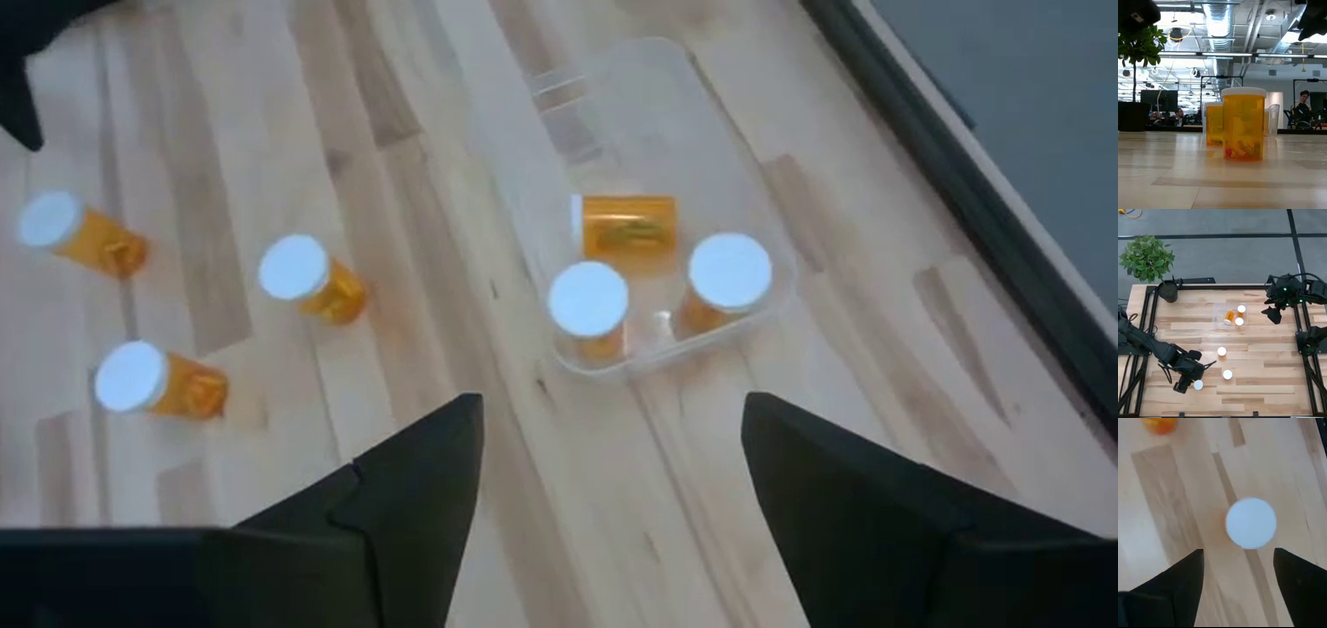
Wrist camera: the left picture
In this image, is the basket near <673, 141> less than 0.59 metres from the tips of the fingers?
Yes.
